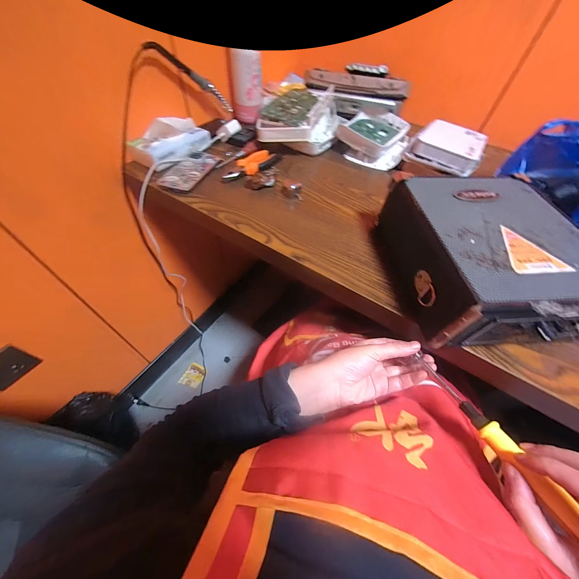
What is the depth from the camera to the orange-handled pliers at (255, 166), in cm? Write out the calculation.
Edge pixels: (222, 180), (278, 154)
Real size across the view ~ 13.2 cm
Apparent size = sqrt((278 - 222)**2 + (180 - 154)**2) = 62 px
Focal length ~ 250 px
Depth = focal length * real size / apparent size = 250 * 13.2 / 62 = 53.2 cm
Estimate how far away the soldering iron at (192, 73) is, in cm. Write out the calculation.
Edge pixels: (143, 42), (232, 108)
Real size across the view ~ 24.1 cm
Apparent size = sqrt((232 - 143)**2 + (108 - 42)**2) = 111 px
Depth = focal length * real size / apparent size = 250 * 24.1 / 111 = 54.3 cm
